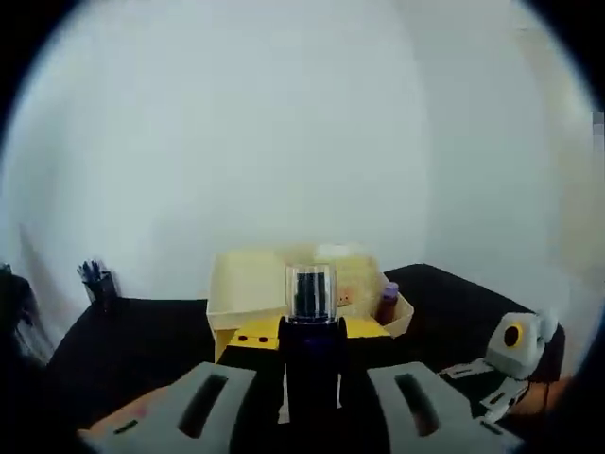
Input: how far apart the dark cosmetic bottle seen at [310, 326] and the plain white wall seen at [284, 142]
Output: 443 mm
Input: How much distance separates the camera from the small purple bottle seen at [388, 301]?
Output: 335 mm
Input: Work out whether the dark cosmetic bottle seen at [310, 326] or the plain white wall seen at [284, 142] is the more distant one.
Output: the plain white wall
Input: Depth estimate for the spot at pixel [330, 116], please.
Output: 476 mm
